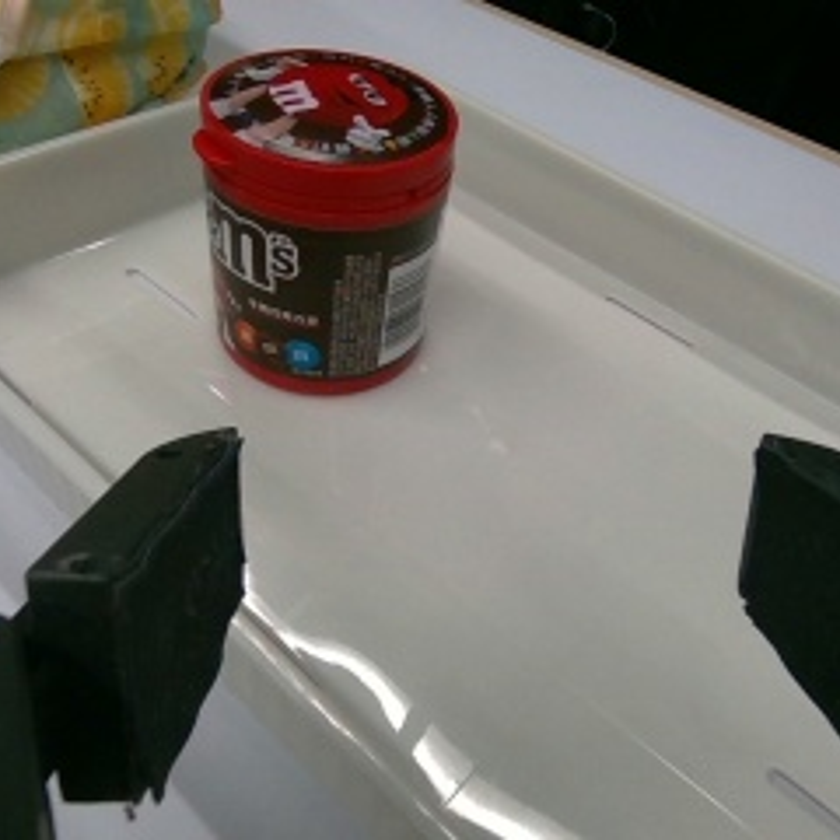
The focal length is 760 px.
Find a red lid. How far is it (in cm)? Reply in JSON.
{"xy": [330, 127], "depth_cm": 17.8}
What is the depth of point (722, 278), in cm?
25.4
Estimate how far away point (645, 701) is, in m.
0.173
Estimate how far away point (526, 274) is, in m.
0.280
